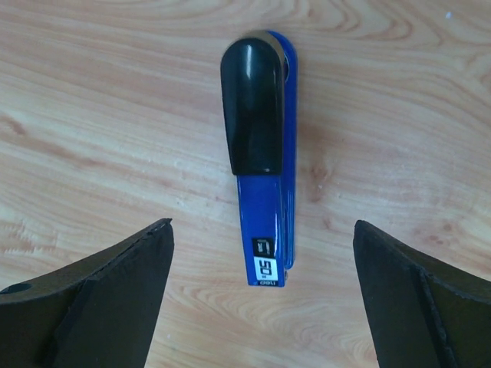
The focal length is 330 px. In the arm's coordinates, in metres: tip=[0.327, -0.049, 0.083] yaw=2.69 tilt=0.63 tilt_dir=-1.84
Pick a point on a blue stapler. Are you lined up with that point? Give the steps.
Blue stapler: at (263, 176)
Where the gripper would land if it went straight down: (269, 205)
Offset right in the picture ≈ -0.002 m
Offset up in the picture ≈ 0.017 m
Picture right, in the arm's axes = (cos(yaw), sin(yaw)) = (cos(2.69), sin(2.69)) = (-0.900, 0.436)
Picture up, in the arm's axes = (-sin(yaw), cos(yaw)) = (-0.436, -0.900)
Move = offset right * picture right + offset up * picture up = -0.002 * (-0.900, 0.436) + 0.017 * (-0.436, -0.900) = (-0.006, -0.016) m
New position = tip + move = (0.327, -0.049) + (-0.006, -0.016) = (0.321, -0.065) m
Distance to move = sqrt((-0.006)^2 + (-0.016)^2) = 0.017 m
Lined up (within 0.02 m)? 0.017 < 0.02, so yes
